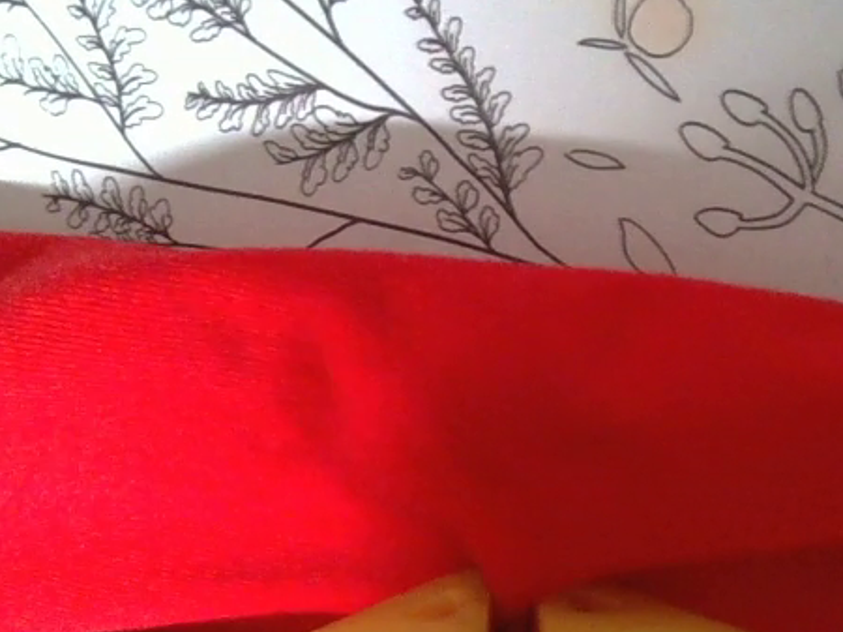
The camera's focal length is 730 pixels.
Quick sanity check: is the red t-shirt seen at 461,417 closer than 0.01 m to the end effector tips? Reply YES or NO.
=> NO
